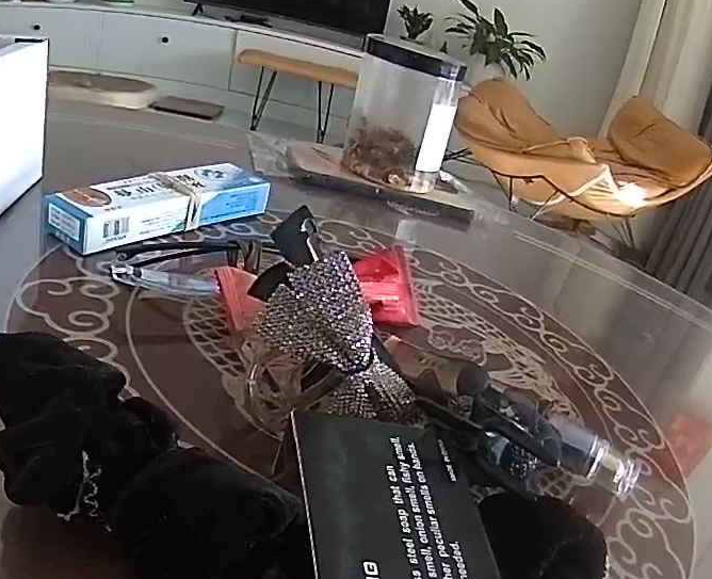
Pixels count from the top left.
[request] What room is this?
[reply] A living room
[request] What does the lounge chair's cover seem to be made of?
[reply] It seems to be made of tan leather or a similar material.
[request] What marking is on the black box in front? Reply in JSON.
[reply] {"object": "black box", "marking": "white printed English text"}
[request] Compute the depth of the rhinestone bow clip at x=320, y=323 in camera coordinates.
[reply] 9.0 inches
